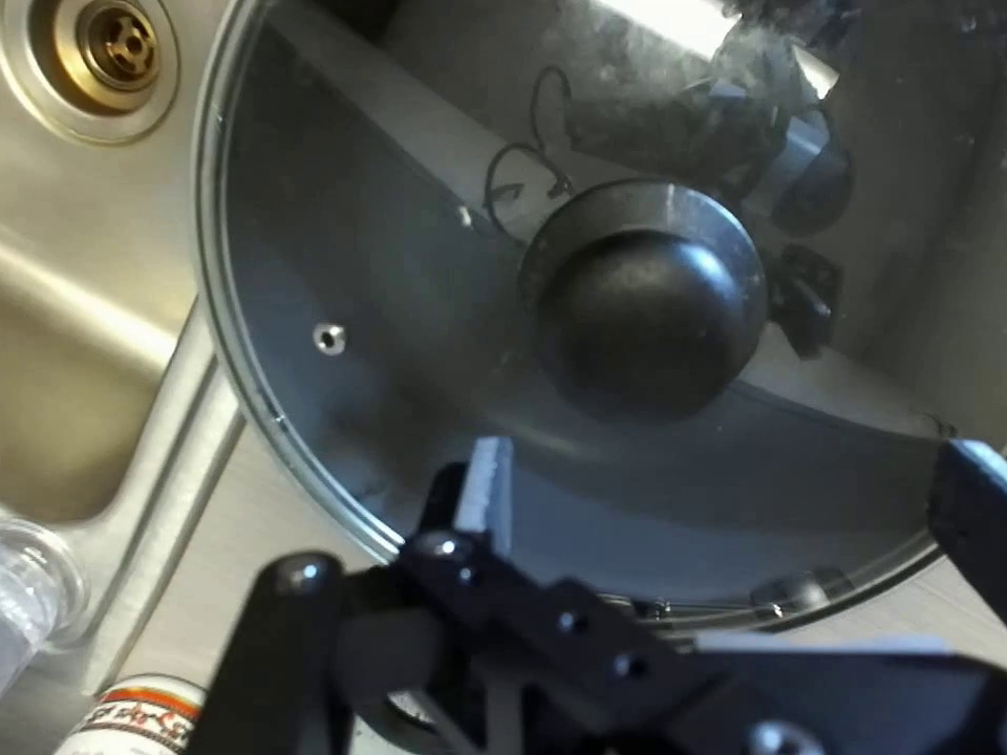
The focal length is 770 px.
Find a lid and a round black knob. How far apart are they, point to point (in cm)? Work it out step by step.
Lid: pixel (704, 242), depth ≈ 15.2 cm
Round black knob: pixel (643, 286), depth ≈ 14.9 cm
Offset across the image ≈ 1.5 cm
Depth offset = 15.2 − 14.9 = 0.3 cm
Total distance = √(offset across the image² + depth offset²) = √(1.5² + 0.3²) = 1.5 cm
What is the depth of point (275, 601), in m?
0.102
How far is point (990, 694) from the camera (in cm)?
8.9
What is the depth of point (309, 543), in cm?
38.6
